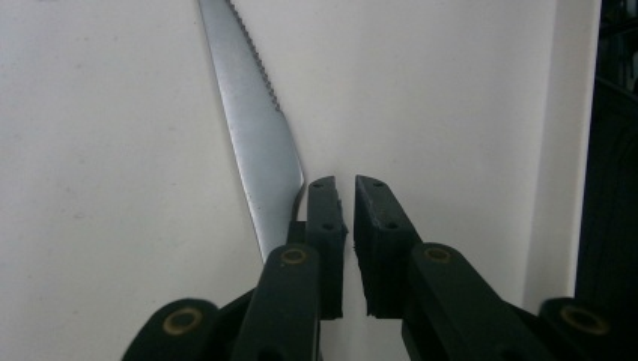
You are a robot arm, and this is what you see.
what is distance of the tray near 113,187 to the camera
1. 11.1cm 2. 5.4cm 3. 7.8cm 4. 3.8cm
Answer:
1
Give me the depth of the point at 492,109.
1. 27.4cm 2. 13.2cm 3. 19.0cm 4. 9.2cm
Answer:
2
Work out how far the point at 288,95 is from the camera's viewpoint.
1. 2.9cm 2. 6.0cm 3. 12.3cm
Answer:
3
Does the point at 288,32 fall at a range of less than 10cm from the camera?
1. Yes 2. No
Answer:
2
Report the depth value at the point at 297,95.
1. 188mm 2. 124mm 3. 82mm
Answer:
2
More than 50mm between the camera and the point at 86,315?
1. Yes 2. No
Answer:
1
